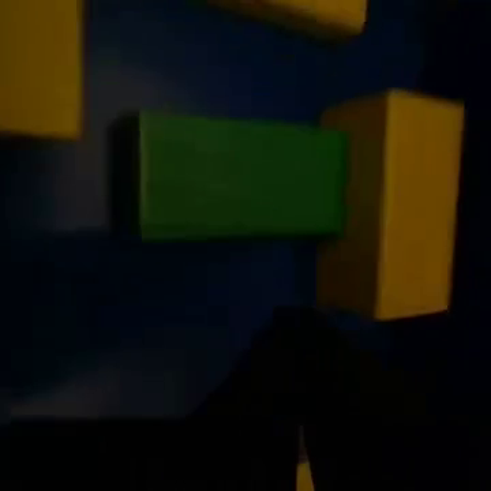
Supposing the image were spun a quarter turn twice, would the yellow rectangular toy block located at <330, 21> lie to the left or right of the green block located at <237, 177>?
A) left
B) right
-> A) left
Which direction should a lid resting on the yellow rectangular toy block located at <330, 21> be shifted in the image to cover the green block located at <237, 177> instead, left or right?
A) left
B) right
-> A) left
